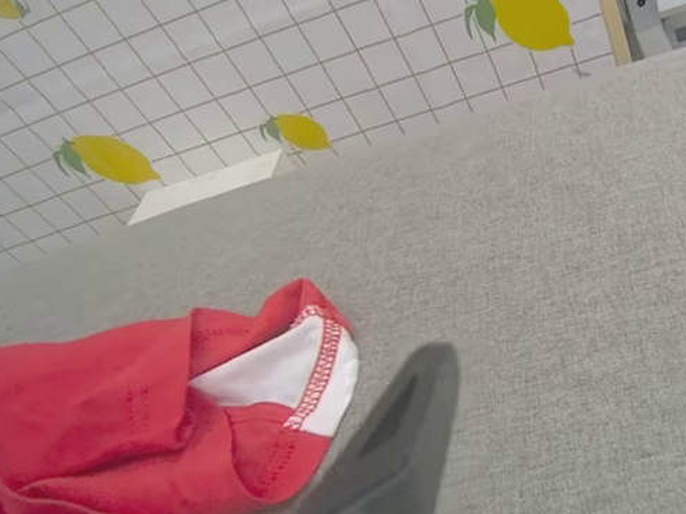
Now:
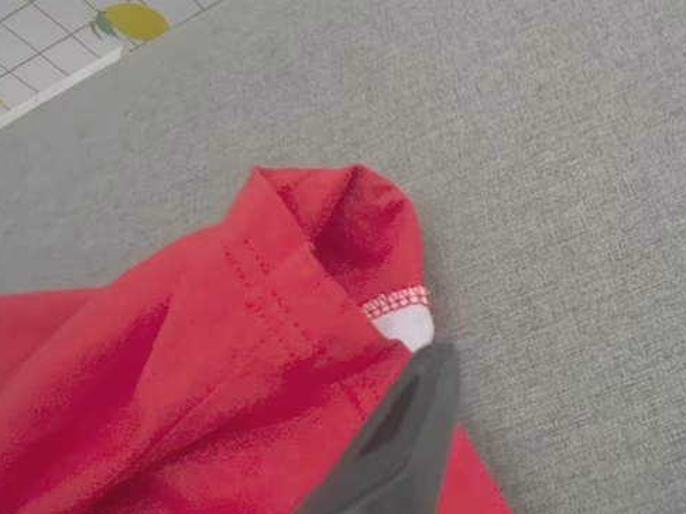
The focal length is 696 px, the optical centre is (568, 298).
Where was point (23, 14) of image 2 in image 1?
[204, 108]
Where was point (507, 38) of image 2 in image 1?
out of view
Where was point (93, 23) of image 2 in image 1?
[263, 126]
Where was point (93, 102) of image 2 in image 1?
[307, 194]
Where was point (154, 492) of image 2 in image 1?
out of view
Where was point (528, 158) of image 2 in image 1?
out of view
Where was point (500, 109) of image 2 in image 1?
out of view
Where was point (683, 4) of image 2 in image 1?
out of view
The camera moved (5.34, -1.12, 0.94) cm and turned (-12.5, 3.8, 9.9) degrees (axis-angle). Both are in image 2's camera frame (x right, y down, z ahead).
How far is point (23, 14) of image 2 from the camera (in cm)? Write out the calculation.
In image 1: (204, 108)
Lens distortion: too large to triangulate
Depth by eye ≈ 77.6 cm
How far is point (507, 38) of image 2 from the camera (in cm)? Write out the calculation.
In image 1: out of view, so can't triangulate
Depth by eye ≈ 23.6 cm
